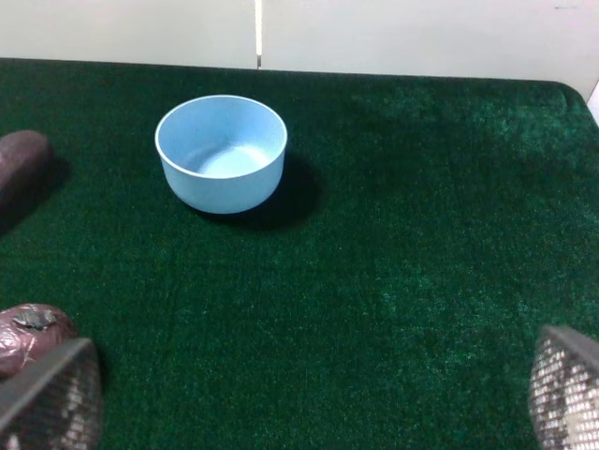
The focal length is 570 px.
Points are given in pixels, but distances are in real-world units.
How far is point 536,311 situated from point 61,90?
0.522 m

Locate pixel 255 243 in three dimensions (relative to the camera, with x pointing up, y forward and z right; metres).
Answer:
(-0.015, 0.494, -0.040)

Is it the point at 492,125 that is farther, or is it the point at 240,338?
the point at 492,125

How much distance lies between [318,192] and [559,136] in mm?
279

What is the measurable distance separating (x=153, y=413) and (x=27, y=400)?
32.6 centimetres

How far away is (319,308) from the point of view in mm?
453

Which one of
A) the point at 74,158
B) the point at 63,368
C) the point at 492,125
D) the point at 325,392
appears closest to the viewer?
the point at 63,368

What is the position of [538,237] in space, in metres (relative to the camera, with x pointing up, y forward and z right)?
(-0.011, 0.518, 0.213)

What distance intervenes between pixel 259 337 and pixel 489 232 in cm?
23.3

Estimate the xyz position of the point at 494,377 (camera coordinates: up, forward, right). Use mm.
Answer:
(-111, 422, 142)

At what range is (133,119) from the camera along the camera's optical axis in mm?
596

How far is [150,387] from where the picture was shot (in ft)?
1.318

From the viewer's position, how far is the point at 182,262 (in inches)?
18.73

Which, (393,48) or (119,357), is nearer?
(119,357)

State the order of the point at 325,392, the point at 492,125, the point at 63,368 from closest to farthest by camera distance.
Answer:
the point at 63,368 → the point at 325,392 → the point at 492,125

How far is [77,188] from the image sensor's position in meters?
0.525

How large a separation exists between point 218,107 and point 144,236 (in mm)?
144

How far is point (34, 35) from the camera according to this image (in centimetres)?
64.9

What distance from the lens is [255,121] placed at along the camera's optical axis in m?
0.548

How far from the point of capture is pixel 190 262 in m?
0.476

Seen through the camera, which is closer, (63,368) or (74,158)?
(63,368)

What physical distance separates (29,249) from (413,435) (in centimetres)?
33.6

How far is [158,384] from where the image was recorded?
403 mm
